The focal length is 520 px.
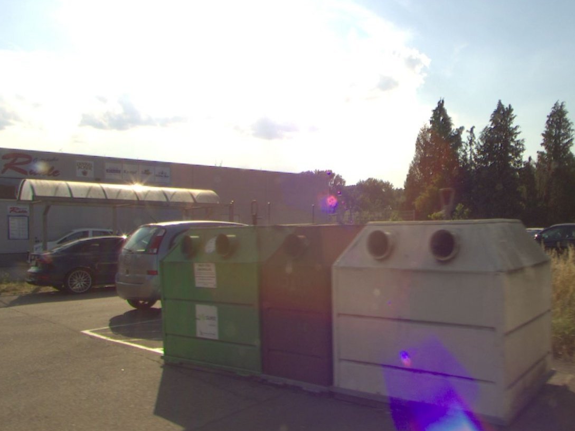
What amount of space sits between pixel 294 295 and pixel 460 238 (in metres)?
1.61

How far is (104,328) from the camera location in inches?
324

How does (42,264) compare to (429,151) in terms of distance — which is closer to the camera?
(42,264)

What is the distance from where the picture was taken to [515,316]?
361 cm

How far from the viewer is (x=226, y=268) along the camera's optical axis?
523 centimetres

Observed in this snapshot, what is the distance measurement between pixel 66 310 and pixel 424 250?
8.67 m

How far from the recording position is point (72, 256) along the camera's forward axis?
45.5ft

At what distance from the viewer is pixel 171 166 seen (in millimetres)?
26894

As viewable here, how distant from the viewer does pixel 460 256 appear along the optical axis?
3695mm

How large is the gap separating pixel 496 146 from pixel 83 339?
3527 centimetres

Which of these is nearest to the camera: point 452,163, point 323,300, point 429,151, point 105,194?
point 323,300

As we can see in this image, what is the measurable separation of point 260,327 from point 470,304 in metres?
2.12

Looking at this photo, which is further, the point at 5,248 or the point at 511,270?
the point at 5,248

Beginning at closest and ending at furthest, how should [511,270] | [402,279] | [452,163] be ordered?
[511,270] < [402,279] < [452,163]

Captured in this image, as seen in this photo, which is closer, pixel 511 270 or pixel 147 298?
pixel 511 270

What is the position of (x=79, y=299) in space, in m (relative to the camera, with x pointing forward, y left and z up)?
(12.35, 4.59, -1.84)

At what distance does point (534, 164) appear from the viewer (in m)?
37.7

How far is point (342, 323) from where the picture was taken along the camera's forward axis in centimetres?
435

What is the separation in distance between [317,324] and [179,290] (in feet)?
6.25

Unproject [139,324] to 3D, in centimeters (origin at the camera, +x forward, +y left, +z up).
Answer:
(844, 228, -165)

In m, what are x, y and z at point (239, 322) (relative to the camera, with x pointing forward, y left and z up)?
(5.12, 0.45, -1.01)

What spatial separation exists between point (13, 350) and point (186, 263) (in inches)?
115

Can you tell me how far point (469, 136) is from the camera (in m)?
41.1
